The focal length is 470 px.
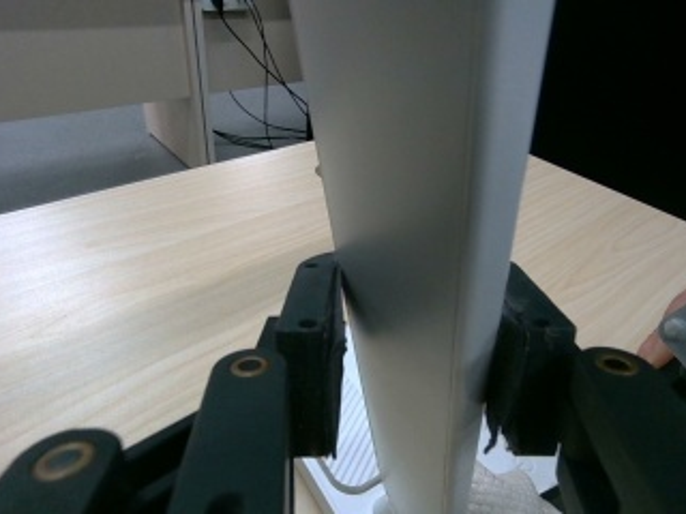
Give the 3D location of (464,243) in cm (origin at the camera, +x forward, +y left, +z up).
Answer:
(6.2, -1.6, 0.2)

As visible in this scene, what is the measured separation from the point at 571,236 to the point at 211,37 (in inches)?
58.25

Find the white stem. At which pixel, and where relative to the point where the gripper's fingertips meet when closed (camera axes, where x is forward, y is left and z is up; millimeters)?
[416,193], offset (-46, 5, 17)

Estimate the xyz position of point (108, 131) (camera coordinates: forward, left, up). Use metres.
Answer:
(2.169, 1.067, 0.572)

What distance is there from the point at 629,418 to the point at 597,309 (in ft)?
1.12

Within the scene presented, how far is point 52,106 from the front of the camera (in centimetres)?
140.1

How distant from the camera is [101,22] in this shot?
136.2 cm

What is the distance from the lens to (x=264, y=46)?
5.348ft

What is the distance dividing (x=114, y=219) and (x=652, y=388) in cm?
42.8

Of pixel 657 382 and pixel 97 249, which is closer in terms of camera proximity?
pixel 657 382

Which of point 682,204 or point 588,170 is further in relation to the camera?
point 588,170

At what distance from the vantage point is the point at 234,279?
356 millimetres

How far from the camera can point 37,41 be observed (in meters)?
1.29

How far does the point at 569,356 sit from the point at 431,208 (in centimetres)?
3.3

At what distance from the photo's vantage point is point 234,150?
80.32 inches

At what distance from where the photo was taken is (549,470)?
0.23m

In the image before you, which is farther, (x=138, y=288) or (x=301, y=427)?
(x=138, y=288)

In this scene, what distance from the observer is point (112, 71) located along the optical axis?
4.756ft
